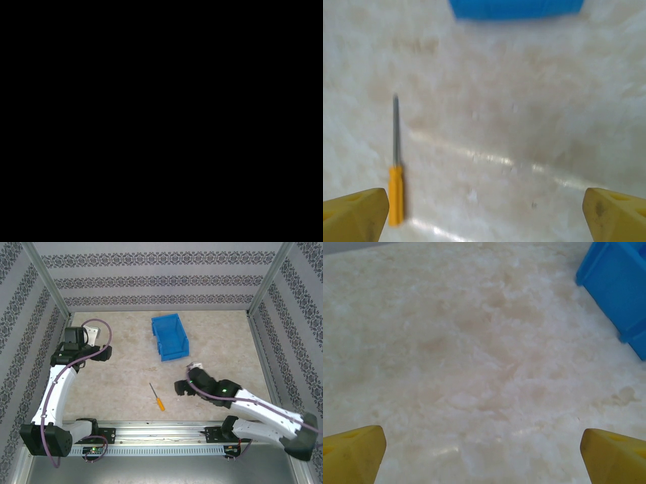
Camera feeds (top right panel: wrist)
<question>What is the Euclidean distance from the gripper fingertips to the screwdriver near (396, 171)?</question>
<answer>185 millimetres</answer>
